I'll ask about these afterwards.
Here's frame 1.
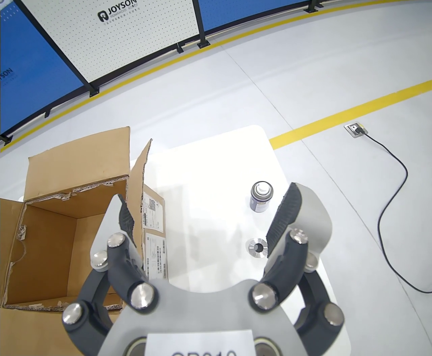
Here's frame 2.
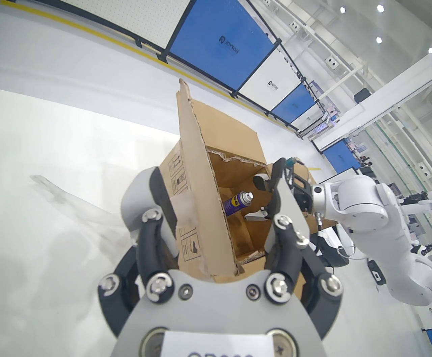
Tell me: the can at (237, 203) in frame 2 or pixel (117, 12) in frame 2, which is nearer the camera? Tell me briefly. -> Closer: the can at (237, 203) in frame 2
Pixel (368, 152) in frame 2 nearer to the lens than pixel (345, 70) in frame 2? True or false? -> false
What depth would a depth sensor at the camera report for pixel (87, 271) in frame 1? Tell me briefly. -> That's 0.419 metres.
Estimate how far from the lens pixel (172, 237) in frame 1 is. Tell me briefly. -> The depth is 0.419 metres.
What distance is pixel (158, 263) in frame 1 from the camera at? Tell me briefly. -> About 0.362 metres from the camera.
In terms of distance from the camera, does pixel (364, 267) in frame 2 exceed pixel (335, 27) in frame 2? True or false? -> false
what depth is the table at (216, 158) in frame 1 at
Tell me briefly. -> That's 0.485 metres.
